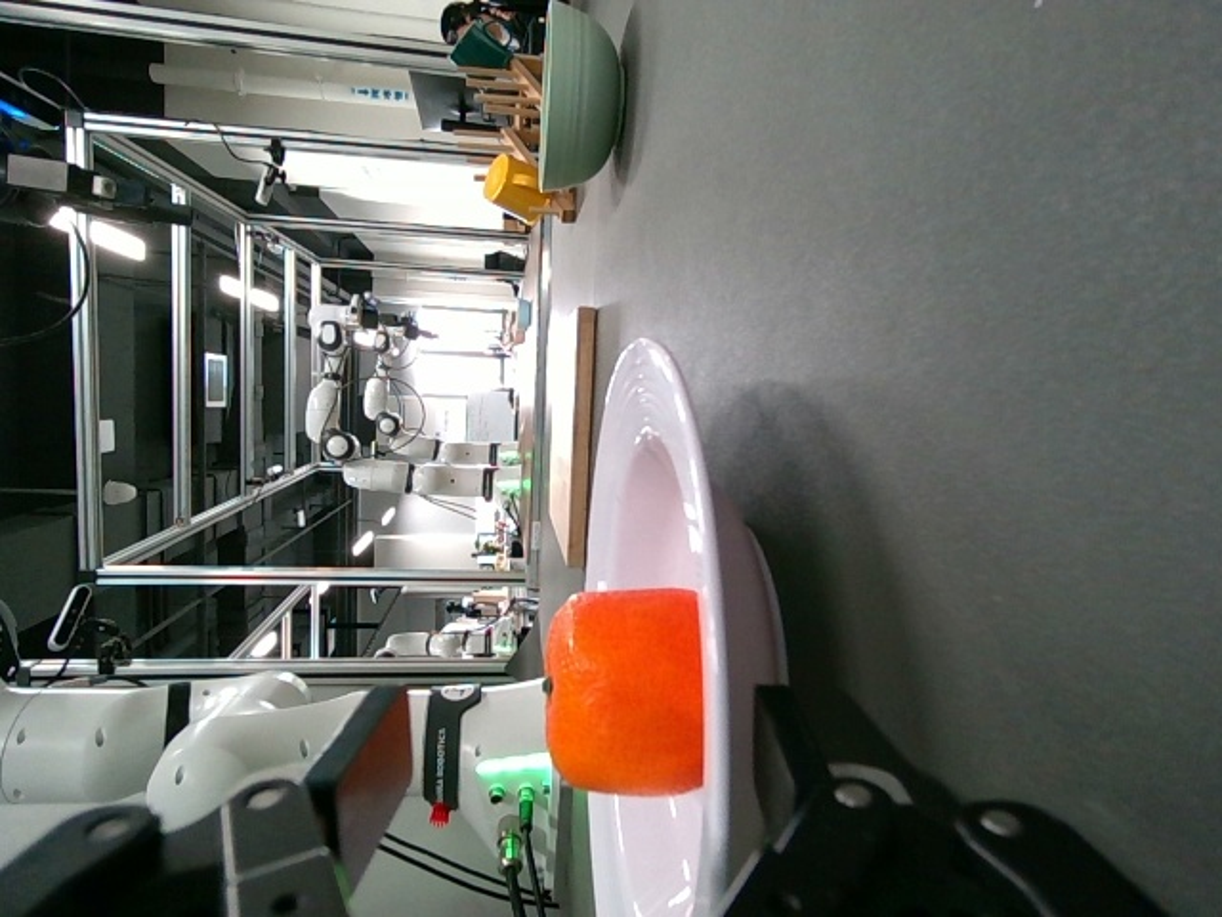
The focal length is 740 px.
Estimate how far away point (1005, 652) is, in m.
0.113
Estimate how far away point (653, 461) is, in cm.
26.2
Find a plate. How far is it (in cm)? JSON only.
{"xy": [669, 854], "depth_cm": 24.4}
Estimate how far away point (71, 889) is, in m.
0.093
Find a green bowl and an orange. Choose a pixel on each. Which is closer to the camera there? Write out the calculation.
Green bowl: at (583, 75), depth ≈ 50.6 cm
Orange: at (625, 688), depth ≈ 21.0 cm
Compare the depths: 21.0 < 50.6
Answer: orange
